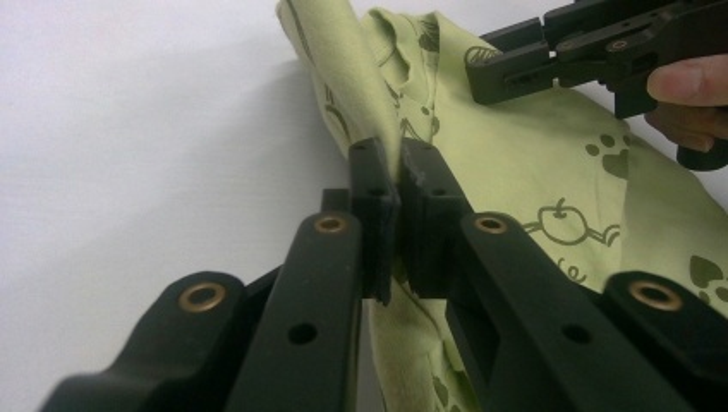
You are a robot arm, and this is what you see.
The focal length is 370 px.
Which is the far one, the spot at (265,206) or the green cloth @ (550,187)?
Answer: The green cloth @ (550,187), I'd say.
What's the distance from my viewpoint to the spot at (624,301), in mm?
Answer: Maybe 61 millimeters.
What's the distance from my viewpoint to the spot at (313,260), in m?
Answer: That's 0.069 meters.
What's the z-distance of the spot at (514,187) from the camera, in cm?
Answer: Its depth is about 17.3 centimeters.
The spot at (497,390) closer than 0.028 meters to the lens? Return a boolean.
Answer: false
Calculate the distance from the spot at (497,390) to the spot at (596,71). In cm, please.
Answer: About 15.7 centimeters.
